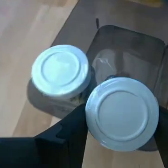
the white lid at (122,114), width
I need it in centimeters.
4.3cm.

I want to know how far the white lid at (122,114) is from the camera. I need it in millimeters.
89mm.

